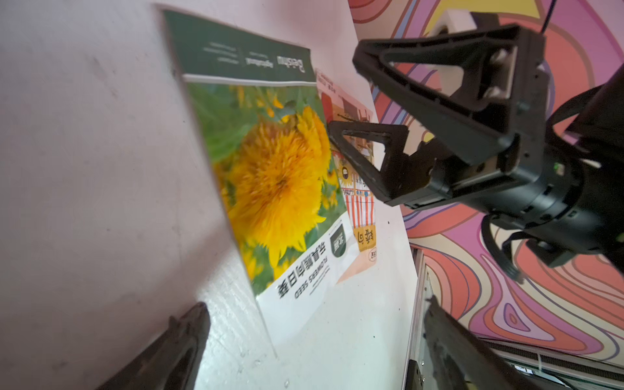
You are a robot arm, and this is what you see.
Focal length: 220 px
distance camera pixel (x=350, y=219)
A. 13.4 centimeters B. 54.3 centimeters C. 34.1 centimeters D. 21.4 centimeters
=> D. 21.4 centimeters
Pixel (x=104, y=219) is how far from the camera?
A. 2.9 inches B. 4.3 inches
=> A. 2.9 inches
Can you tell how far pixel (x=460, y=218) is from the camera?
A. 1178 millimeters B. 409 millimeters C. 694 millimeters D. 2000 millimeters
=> B. 409 millimeters
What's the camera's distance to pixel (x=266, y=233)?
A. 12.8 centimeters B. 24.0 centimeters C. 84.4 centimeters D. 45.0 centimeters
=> A. 12.8 centimeters
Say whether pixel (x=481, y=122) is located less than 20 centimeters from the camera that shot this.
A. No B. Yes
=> B. Yes
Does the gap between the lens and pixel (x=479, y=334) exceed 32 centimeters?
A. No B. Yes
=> B. Yes
